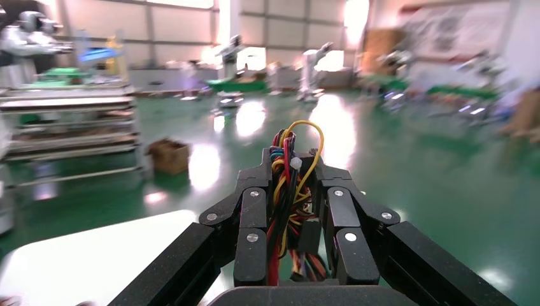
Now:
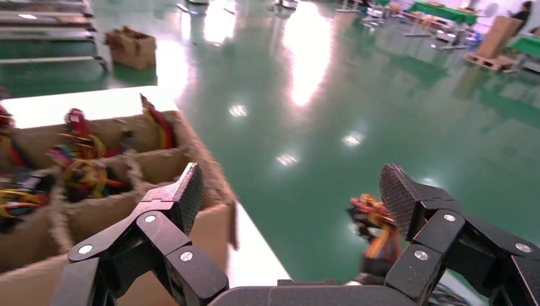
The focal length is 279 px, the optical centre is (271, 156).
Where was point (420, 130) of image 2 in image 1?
[468, 216]
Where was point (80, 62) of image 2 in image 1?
[124, 173]
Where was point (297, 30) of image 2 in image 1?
[321, 119]
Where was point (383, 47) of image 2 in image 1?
[408, 127]
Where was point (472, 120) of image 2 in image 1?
[528, 200]
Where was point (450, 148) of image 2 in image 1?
[511, 237]
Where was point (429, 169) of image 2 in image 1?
[491, 267]
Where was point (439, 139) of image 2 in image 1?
[494, 226]
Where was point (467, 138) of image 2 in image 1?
[529, 223]
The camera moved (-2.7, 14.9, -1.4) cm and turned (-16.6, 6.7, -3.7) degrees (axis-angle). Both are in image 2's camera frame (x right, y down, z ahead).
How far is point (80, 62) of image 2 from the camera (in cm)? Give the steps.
Match in image 1: (124, 173)
Lens distortion: small
With the camera's turn undone = (124, 173) rotated by (16.6, -6.7, 3.7) degrees = (76, 77)
Disparity in y = 77 - 62 = 15 px
Pixels from centre = 77 - 156 = -79 px
Depth = (focal length * move down - pixels from centre * move ahead) / disparity = (279 * 14.9 - (-79) * (-1.4)) / 15 = (4157.1 - 110.6) / 15 = 4046.5 / 15 = 269.8 cm
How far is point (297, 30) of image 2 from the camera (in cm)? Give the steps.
Match in image 1: (321, 119)
Lens distortion: small
With the camera's turn undone = (321, 119) rotated by (16.6, -6.7, 3.7) degrees = (296, 35)
Disparity in y = 35 - 30 = 5 px, too small to triangulate
Estimated depth ≈ 502.1 cm
